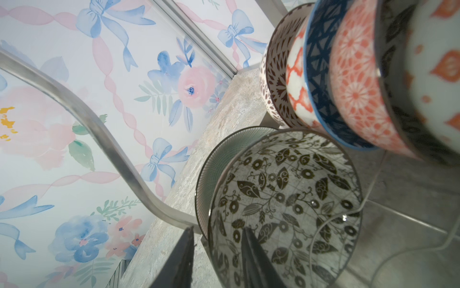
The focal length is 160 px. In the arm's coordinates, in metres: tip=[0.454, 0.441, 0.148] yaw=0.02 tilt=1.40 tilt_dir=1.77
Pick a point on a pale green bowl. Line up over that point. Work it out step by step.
Pale green bowl: at (214, 159)
Going straight down, the gripper lands at: (290, 265)
Offset right in the picture ≈ 0.003 m
Offset up in the picture ≈ 0.053 m
Picture right, in the arm's axes = (cos(yaw), sin(yaw)) = (cos(0.02), sin(0.02)) = (1.000, 0.020)
Picture up, in the arm's axes = (-sin(yaw), cos(yaw)) = (-0.020, 1.000)
Move = offset right · picture right + offset up · picture up = 0.003 · (1.000, 0.020) + 0.053 · (-0.020, 1.000) = (0.002, 0.053) m
Goal = tip + move = (0.454, 0.441) + (0.002, 0.053) = (0.456, 0.494) m
Distance to move = √(0.002² + 0.053²) = 0.053 m
Lined up already (within 0.02 m)? 0.053 ≥ 0.02, so no
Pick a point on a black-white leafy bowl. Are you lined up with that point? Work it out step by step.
Black-white leafy bowl: at (286, 199)
Going straight down, the gripper lands at: (290, 265)
Offset right in the picture ≈ 0.018 m (measured parallel to the ground, though from here the point appears left of the landing spot)
Offset up in the picture ≈ 0.046 m
Picture right, in the arm's axes = (cos(yaw), sin(yaw)) = (cos(0.02), sin(0.02)) = (1.000, 0.020)
Picture up, in the arm's axes = (-sin(yaw), cos(yaw)) = (-0.020, 1.000)
Move = offset right · picture right + offset up · picture up = 0.018 · (1.000, 0.020) + 0.046 · (-0.020, 1.000) = (0.017, 0.046) m
Goal = tip + move = (0.454, 0.441) + (0.017, 0.046) = (0.471, 0.487) m
Distance to move = √(0.017² + 0.046²) = 0.049 m
Lined up (within 0.02 m)? 0.049 ≥ 0.02, so no
